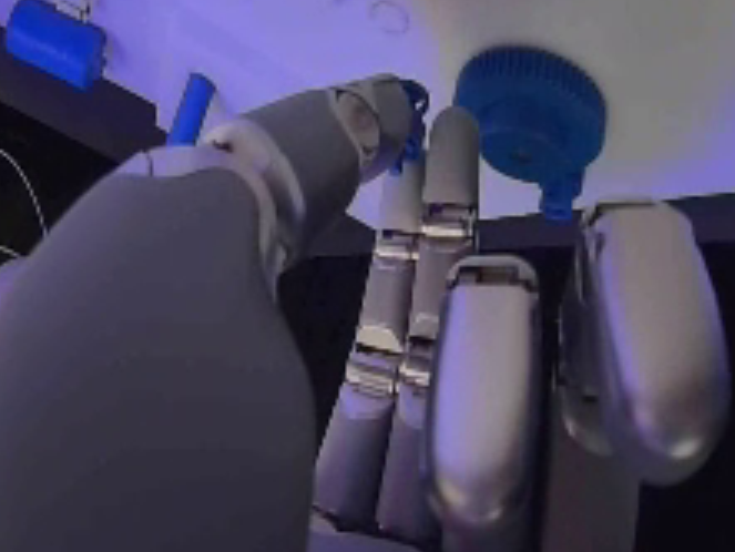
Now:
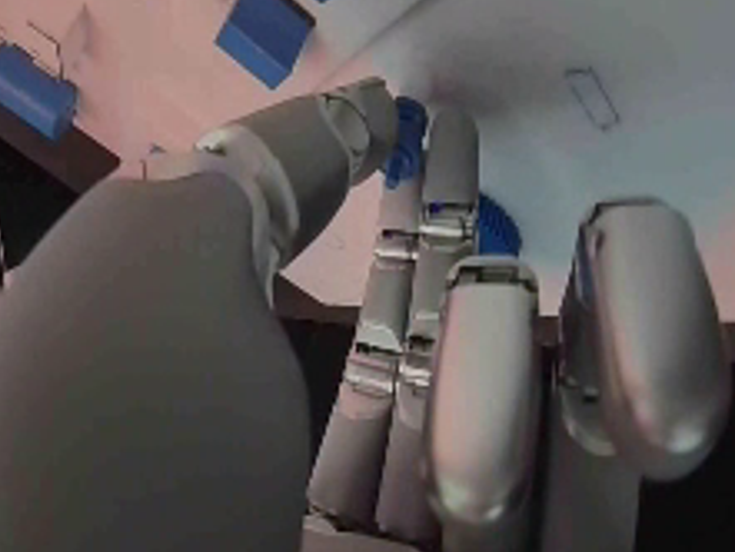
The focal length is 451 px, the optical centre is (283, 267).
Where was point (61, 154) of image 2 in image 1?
[94, 110]
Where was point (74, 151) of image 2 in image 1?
[107, 105]
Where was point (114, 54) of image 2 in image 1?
out of view
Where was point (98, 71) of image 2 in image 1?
[124, 5]
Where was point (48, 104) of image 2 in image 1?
[75, 52]
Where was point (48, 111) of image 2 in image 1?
[76, 59]
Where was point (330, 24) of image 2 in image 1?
out of view
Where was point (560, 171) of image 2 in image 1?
[653, 16]
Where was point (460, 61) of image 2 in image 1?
out of view
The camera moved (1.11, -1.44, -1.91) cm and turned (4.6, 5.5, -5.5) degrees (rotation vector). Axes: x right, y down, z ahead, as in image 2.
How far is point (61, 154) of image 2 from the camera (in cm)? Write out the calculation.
Same point in image 1: (94, 110)
Lens distortion: too large to triangulate
Depth ≈ 46.0 cm
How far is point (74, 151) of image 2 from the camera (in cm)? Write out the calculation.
Same point in image 1: (107, 105)
Lens distortion: too large to triangulate
Depth ≈ 43.0 cm
